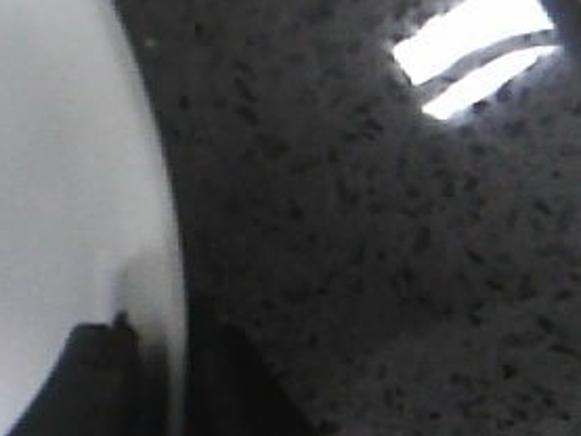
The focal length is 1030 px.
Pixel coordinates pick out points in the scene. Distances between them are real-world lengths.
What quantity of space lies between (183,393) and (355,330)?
22mm

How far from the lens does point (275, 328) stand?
12.6cm

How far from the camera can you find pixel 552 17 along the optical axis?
4.51 inches

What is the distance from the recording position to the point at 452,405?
12.8 centimetres

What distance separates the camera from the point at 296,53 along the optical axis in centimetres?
11.6

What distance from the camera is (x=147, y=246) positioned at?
0.128m

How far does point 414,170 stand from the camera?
120 mm

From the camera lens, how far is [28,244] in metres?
0.129

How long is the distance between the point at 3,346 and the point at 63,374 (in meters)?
0.033

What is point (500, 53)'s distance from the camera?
0.116m

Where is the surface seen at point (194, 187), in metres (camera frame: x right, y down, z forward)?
(-0.011, -0.004, 0.122)

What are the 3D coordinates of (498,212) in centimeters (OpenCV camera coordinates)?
(2.3, -0.1, 12.1)

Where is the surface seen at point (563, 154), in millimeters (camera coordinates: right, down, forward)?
(30, -7, 119)

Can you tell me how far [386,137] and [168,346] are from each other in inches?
1.47

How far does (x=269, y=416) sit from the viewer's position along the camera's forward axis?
99 mm

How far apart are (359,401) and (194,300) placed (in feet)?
0.077

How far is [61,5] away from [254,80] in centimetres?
2.5

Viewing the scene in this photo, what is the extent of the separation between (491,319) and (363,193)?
2.1 cm
